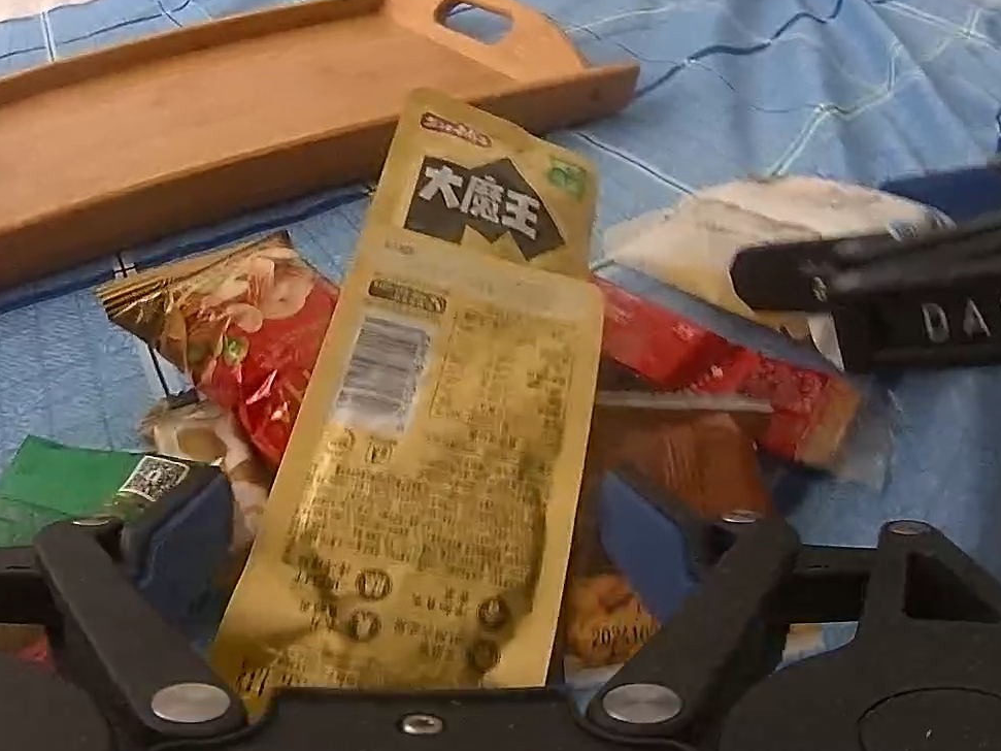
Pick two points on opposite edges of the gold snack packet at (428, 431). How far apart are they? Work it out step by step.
Physical size: about 6.1 cm
Opposite edges: (306, 388), (580, 486)
Apparent size = sqrt((580 - 306)^2 + (486 - 388)^2) = 291 px
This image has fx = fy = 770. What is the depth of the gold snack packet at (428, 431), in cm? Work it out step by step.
Distance = focal length * physical size / apparent size = 770 * 6.1 / 291 = 16.1 cm
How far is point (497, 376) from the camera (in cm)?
16.8
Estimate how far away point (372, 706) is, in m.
0.061
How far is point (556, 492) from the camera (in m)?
0.153
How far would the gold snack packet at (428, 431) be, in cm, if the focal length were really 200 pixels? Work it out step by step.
Distance = focal length * physical size / apparent size = 200 * 6.1 / 291 = 4.2 cm
